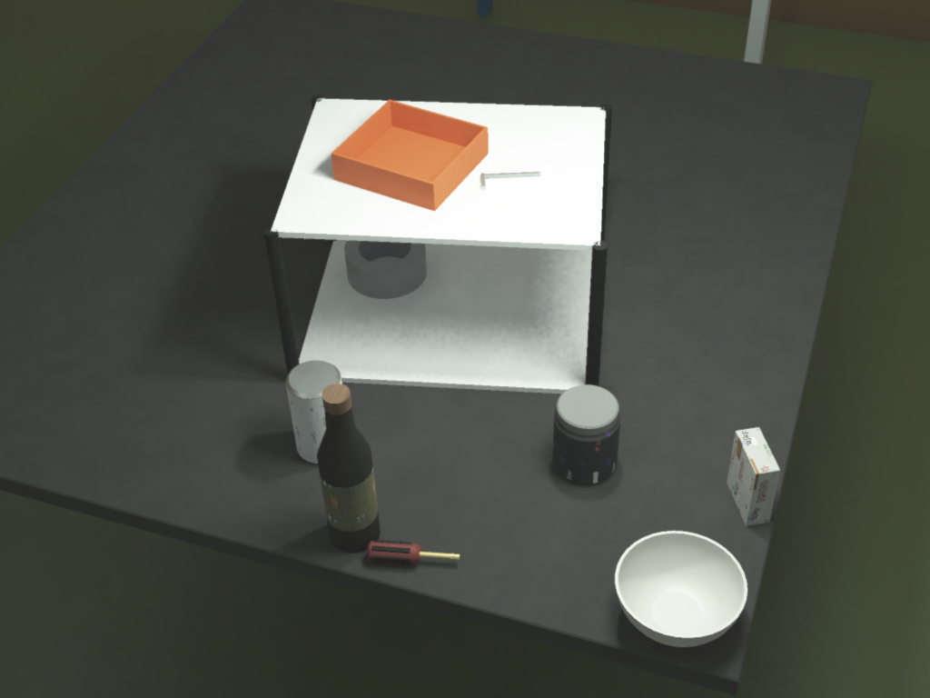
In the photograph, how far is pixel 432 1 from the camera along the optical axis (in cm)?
381.8

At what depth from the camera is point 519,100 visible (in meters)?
2.174

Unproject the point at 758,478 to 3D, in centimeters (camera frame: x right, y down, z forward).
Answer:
(33.1, 14.6, 142.1)

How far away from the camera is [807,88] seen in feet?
7.143

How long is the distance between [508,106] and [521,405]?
40.6cm

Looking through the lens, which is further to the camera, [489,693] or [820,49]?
[820,49]

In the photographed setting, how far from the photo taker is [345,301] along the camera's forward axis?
178.2 cm

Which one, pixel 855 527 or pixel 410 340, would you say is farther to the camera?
pixel 855 527

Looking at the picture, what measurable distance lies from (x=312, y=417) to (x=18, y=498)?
1136 millimetres

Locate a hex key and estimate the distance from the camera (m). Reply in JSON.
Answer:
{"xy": [506, 175], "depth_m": 1.576}

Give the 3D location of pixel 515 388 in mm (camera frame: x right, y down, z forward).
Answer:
(66, 52, 1649)

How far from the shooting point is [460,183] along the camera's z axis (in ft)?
5.160

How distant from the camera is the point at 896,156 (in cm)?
315.3

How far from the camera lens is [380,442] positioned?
1.592 m

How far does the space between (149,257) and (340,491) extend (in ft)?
2.169

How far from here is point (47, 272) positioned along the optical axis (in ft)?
6.109

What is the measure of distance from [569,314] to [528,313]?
0.190 feet

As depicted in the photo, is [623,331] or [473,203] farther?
[623,331]
